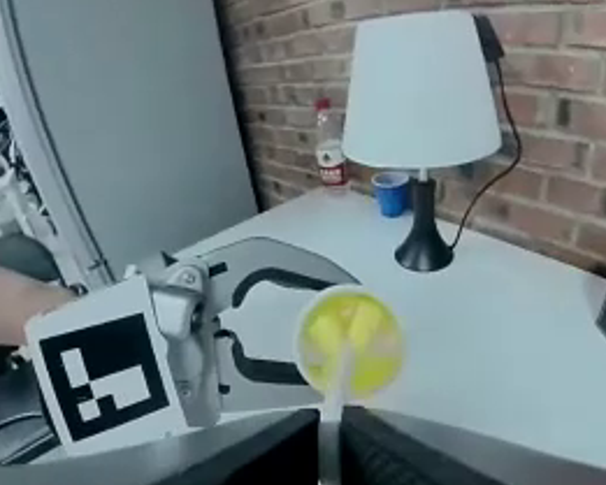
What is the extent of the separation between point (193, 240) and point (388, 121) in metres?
0.78

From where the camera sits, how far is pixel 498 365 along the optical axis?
0.36 m

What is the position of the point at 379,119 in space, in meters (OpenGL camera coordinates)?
(0.087, 0.143, -0.386)

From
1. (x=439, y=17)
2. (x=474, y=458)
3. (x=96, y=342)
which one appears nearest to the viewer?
(x=474, y=458)

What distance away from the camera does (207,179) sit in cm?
99.5

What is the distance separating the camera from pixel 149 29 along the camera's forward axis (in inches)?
29.77

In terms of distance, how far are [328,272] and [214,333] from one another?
83 mm

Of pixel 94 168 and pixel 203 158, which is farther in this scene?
pixel 203 158

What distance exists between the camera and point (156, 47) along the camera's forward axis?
0.78 metres

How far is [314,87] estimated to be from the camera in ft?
2.54

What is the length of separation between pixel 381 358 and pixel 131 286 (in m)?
0.15

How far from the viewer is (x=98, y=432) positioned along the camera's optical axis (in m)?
0.14

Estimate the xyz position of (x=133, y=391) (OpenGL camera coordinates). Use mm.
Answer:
(-83, -72, -158)

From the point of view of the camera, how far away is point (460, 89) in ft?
1.14

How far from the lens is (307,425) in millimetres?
98

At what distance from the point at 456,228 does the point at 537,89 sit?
0.917 feet

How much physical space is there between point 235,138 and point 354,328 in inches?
35.56

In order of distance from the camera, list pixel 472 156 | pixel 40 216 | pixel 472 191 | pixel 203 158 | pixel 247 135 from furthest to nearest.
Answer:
pixel 40 216
pixel 247 135
pixel 203 158
pixel 472 191
pixel 472 156

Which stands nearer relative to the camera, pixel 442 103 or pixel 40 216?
pixel 442 103

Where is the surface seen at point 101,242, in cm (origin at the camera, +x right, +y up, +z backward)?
(-52.4, -0.1, -85.4)

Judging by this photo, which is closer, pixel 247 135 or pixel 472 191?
pixel 472 191

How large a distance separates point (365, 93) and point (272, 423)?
15.20 inches

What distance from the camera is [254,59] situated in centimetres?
90.9
